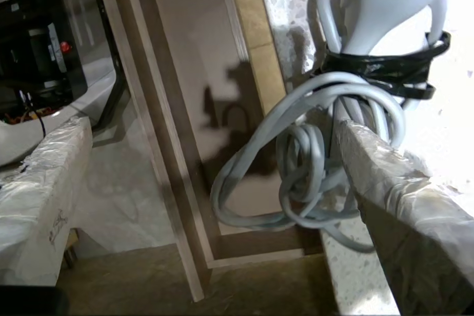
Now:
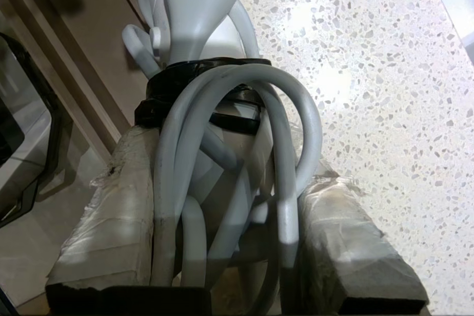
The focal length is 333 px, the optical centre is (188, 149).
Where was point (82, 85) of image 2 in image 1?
[150, 59]
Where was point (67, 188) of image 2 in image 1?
[115, 144]
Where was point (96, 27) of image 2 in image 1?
[182, 2]
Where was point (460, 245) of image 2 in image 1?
out of view
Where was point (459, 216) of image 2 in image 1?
out of view
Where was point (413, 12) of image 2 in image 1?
out of view
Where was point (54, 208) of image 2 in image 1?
[98, 158]
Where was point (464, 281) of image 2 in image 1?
out of view
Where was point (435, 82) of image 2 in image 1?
out of view
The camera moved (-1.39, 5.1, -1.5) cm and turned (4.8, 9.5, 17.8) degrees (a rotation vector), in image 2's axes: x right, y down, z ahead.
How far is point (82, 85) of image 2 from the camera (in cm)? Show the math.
In image 1: (150, 59)
Lens distortion: small
Without the rotation = (150, 59) rotated by (-4.8, -9.5, -17.8) degrees = (72, 110)
Disparity in y = 110 - 85 = 25 px
Pixels from centre = 110 - 149 = -39 px
Depth = (focal length × move down - pixels from centre × move ahead) / disparity = (333 × 5.1 - (-39) × (-1.5)) / 25 = (1698.3 - 58.5) / 25 = 1639.8 / 25 = 65.6 cm
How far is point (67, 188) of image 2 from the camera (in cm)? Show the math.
In image 1: (115, 144)
Lens distortion: small
Without the rotation = (115, 144) rotated by (-4.8, -9.5, -17.8) degrees = (61, 205)
Disparity in y = 205 - 188 = 17 px
Pixels from centre = 205 - 149 = 56 px
Depth = (focal length × move down - pixels from centre × move ahead) / disparity = (333 × 5.1 - 56 × (-1.5)) / 17 = (1698.3 - (-84)) / 17 = 1782.3 / 17 = 104.8 cm
